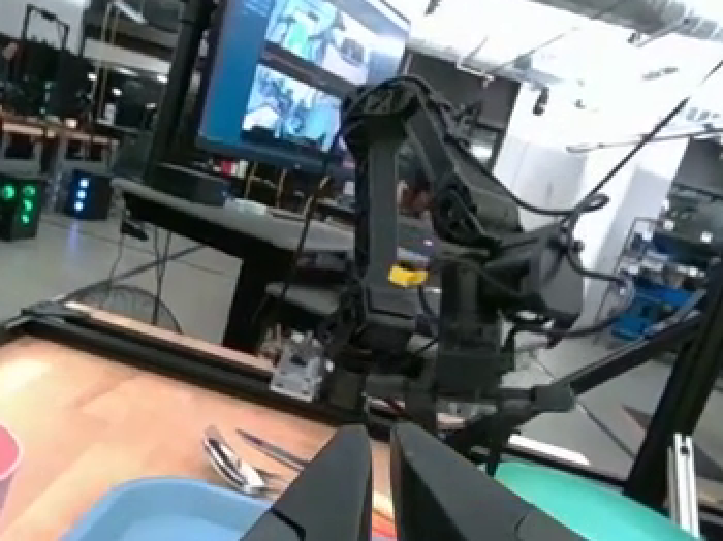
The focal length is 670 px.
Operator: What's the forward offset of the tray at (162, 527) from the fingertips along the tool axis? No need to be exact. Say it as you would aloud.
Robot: Two hundred ninety-four millimetres
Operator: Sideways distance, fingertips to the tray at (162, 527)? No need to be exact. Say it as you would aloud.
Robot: Left: one hundred fifteen millimetres
